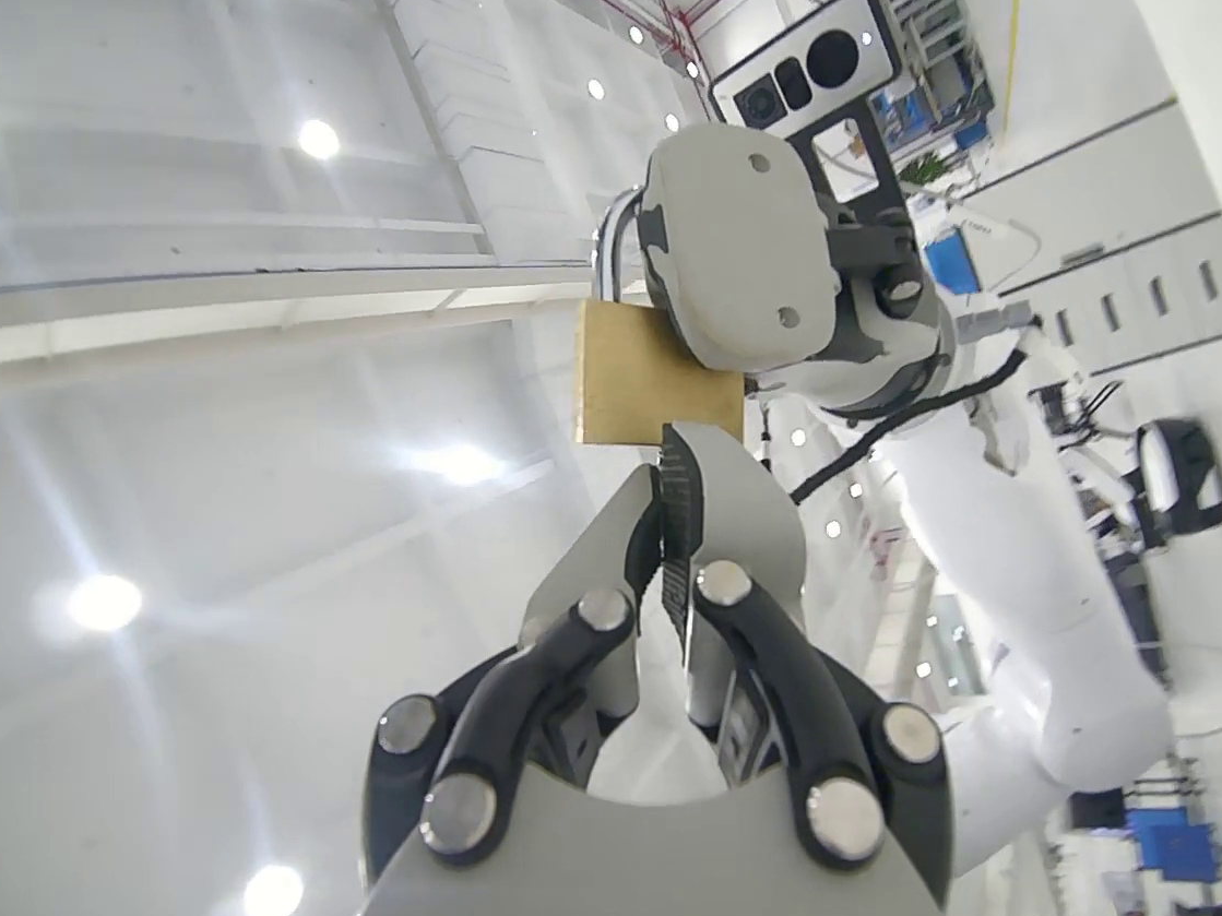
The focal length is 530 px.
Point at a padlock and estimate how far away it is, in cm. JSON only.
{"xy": [631, 379], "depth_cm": 12.3}
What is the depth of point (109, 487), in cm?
218.6
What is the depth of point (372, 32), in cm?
353.9
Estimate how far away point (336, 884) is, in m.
2.389
